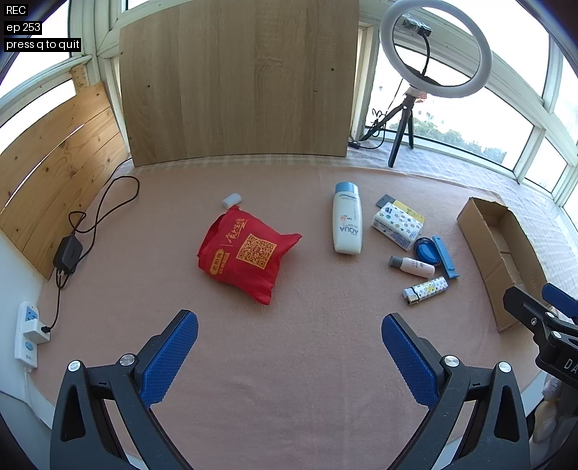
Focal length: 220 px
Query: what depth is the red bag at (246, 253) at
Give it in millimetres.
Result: 249 millimetres
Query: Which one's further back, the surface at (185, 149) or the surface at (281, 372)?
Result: the surface at (185, 149)
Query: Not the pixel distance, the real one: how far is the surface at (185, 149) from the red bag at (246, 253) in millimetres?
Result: 372 millimetres
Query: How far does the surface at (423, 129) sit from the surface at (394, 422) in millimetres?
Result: 768 millimetres
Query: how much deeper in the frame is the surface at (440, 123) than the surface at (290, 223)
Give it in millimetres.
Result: 188 millimetres
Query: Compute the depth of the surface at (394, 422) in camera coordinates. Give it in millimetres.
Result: 168 millimetres
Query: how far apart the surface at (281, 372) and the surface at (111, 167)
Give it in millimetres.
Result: 645 millimetres
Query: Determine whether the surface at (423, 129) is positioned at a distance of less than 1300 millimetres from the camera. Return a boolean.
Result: true
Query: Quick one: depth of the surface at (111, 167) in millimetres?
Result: 439 millimetres
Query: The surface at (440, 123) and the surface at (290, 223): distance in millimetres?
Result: 654 millimetres
